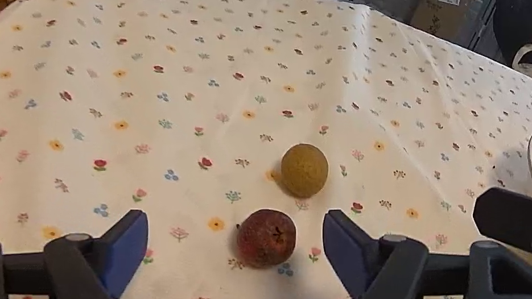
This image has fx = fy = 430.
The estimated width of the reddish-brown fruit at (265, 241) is 0.025 meters.
